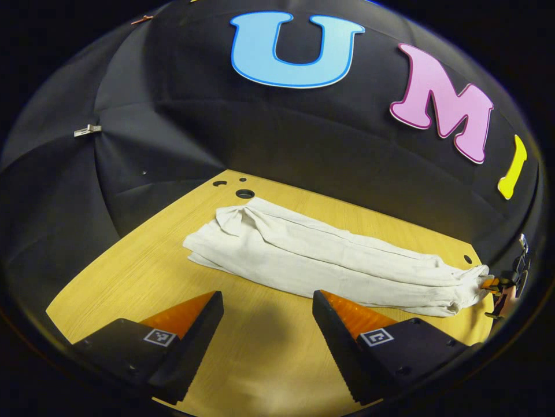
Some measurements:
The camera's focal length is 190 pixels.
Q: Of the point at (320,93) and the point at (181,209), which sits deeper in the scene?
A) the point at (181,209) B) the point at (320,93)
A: A
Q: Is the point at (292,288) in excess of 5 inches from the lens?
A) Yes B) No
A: A
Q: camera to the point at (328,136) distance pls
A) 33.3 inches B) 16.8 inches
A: B
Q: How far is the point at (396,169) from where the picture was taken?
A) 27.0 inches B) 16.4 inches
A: B
